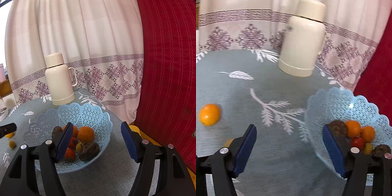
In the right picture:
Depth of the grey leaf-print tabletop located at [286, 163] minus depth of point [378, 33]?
Approx. -58.0 centimeters.

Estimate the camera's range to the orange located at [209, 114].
Approx. 17.0 centimeters.

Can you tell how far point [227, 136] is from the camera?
Approx. 17.7 centimeters.

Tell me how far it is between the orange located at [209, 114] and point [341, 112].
Approx. 27.5 centimeters.

